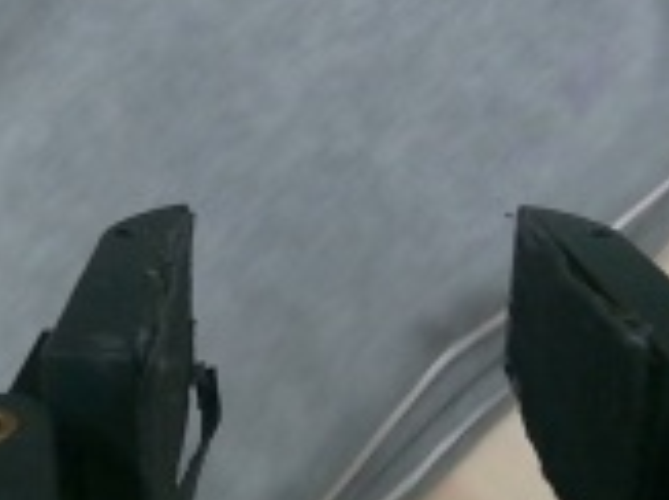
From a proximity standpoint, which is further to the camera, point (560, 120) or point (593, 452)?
point (560, 120)

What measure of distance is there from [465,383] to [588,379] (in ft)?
0.349

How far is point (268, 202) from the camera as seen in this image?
198mm

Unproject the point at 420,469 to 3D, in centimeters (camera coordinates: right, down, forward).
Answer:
(1.7, 4.3, 17.8)

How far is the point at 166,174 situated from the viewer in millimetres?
197

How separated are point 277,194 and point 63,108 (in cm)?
5.3

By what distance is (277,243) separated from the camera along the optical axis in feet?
0.638

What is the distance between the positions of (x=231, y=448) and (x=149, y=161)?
66 mm

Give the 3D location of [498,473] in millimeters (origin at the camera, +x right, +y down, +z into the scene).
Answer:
(32, 44, 179)

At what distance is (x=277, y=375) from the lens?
7.23 inches

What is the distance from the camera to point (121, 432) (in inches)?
2.75

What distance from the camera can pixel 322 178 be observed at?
0.201 metres

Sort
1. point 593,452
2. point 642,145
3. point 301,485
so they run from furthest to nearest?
point 642,145
point 301,485
point 593,452

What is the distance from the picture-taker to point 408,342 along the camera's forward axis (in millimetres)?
188

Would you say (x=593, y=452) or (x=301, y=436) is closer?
(x=593, y=452)

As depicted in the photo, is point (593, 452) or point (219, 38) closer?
point (593, 452)

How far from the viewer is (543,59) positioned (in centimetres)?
21.4

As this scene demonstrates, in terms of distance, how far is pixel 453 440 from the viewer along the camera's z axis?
0.180m

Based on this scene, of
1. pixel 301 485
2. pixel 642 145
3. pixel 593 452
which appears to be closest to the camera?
pixel 593 452

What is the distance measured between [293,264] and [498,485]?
0.061 metres

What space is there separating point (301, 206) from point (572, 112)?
0.067m

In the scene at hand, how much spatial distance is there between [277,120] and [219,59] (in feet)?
0.065

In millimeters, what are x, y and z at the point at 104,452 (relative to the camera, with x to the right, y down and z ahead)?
(-18, 16, 70)
